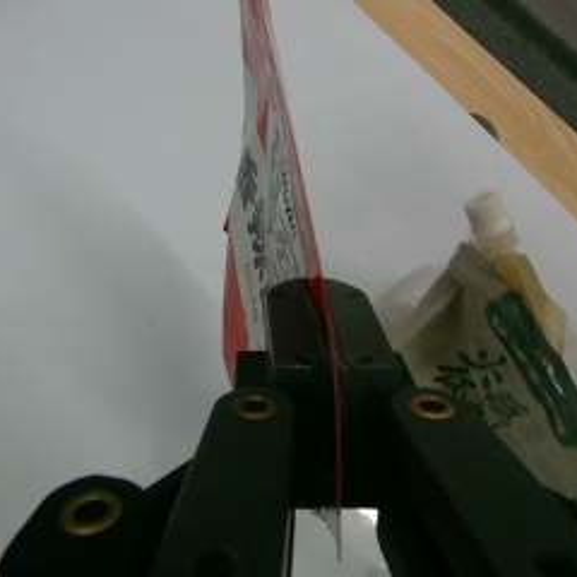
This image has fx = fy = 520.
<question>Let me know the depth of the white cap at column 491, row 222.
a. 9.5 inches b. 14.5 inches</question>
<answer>a. 9.5 inches</answer>
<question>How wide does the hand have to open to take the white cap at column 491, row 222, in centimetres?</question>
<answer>1.8 centimetres</answer>
